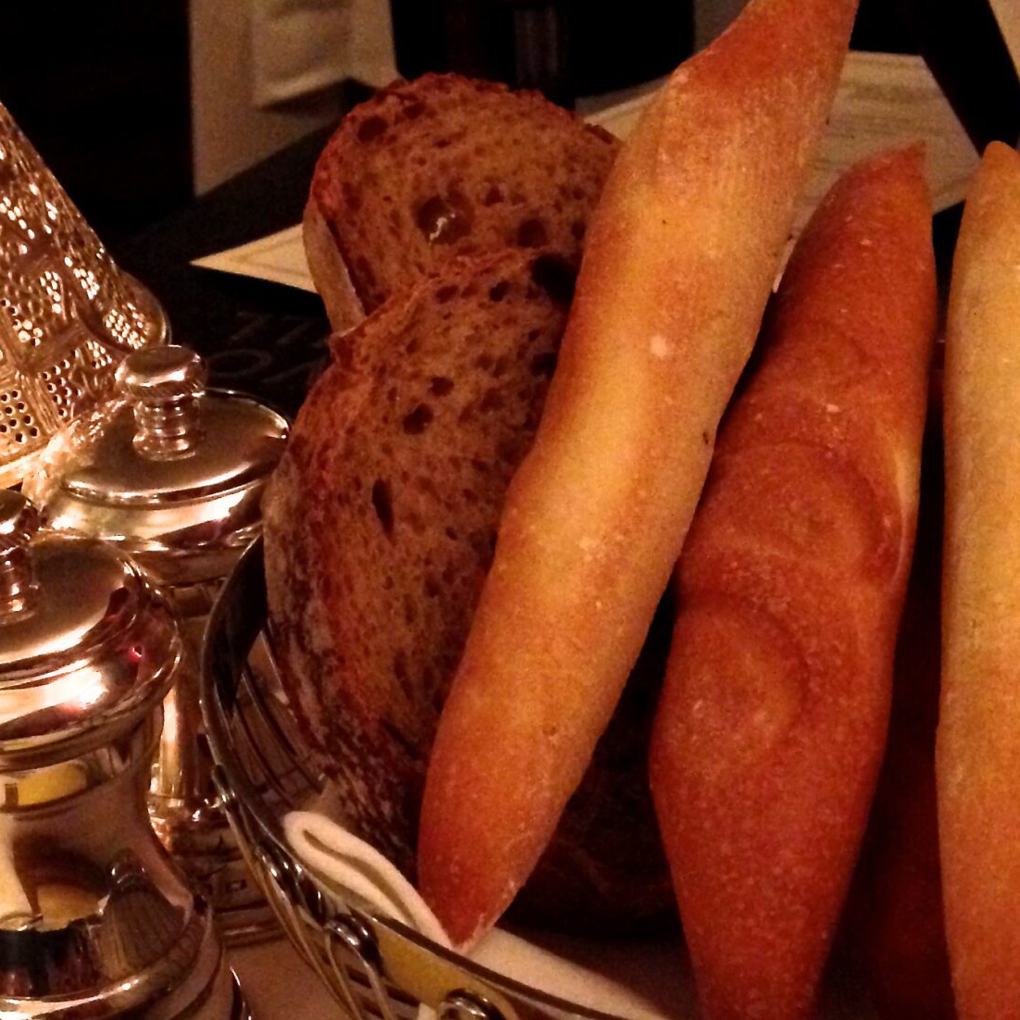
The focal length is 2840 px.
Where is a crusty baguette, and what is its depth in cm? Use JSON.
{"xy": [631, 420], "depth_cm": 41.6}
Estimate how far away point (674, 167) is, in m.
0.435
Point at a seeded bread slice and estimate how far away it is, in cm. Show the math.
Position in the image: (430, 563)
Endpoints: (391, 301), (527, 910)
Size in pixels = sqrt((527 - 391)**2 + (910 - 301)**2) = 624 px
True size ~ 9.6 cm
Depth = focal length * true size / size in pixels = 2840 * 9.6 / 624 = 43.7 cm
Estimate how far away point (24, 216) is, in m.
0.550
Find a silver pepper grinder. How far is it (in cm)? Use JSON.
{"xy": [45, 836], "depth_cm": 45.7}
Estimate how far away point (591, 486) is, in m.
0.412
